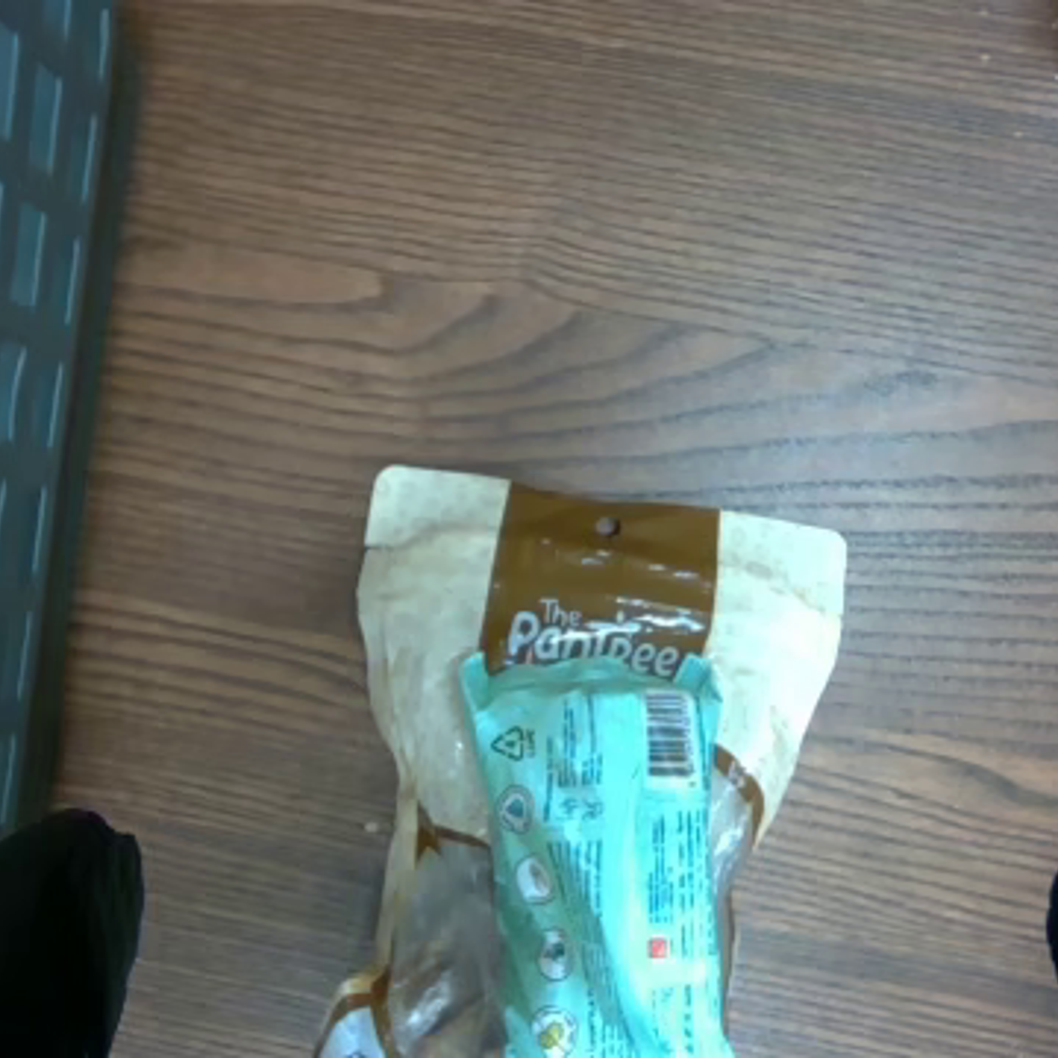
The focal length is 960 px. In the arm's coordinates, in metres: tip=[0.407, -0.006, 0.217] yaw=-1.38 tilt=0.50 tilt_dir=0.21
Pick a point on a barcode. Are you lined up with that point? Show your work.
Barcode: pixel (671, 703)
Where the gripper would land: (585, 673)
Offset right in the image ≈ 0.025 m
Offset up in the image ≈ -0.008 m
Image right, in the arm's axes = (cos(yaw), sin(yaw)) = (cos(-1.38), sin(-1.38)) = (0.190, -0.982)
Image up, in the arm's axes = (-sin(yaw), cos(yaw)) = (0.982, 0.190)
Move = offset right * image right + offset up * image up = 0.025 * (0.190, -0.982) + (-0.008) * (0.982, 0.190) = (-0.003, -0.026) m
Target = tip + move = (0.407, -0.006) + (-0.003, -0.026) = (0.404, -0.032) m
Length of the move = sqrt((-0.003)^2 + (-0.026)^2) = 0.026 m
Lined up (within 0.02 m)? 0.026 >= 0.02, so no
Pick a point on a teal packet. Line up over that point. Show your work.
Teal packet: pixel (592, 730)
Where the gripper would land: (585, 673)
Offset right in the image ≈ 0.001 m
Offset up in the image ≈ -0.015 m
Image right, in the arm's axes = (cos(yaw), sin(yaw)) = (cos(-1.38), sin(-1.38)) = (0.190, -0.982)
Image up, in the arm's axes = (-sin(yaw), cos(yaw)) = (0.982, 0.190)
Move = offset right * image right + offset up * image up = 0.001 * (0.190, -0.982) + (-0.015) * (0.982, 0.190) = (-0.015, -0.004) m
Target = tip + move = (0.407, -0.006) + (-0.015, -0.004) = (0.392, -0.010) m
Length of the move = sqrt((-0.015)^2 + (-0.004)^2) = 0.016 m
Already lined up (within 0.02 m)? 0.016 < 0.02, so yes
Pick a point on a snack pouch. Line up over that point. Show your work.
Snack pouch: pixel (559, 606)
Where the gripper would land: (585, 673)
Offset right in the image ≈ -0.009 m
Offset up in the image ≈ 0.019 m
Image right, in the arm's axes = (cos(yaw), sin(yaw)) = (cos(-1.38), sin(-1.38)) = (0.190, -0.982)
Image up, in the arm's axes = (-sin(yaw), cos(yaw)) = (0.982, 0.190)
Move = offset right * image right + offset up * image up = -0.009 * (0.190, -0.982) + 0.019 * (0.982, 0.190) = (0.017, 0.012) m
Target = tip + move = (0.407, -0.006) + (0.017, 0.012) = (0.424, 0.006) m
Length of the move = sqrt(0.017^2 + 0.012^2) = 0.021 m
Already lined up (within 0.02 m)? 0.021 >= 0.02, so no
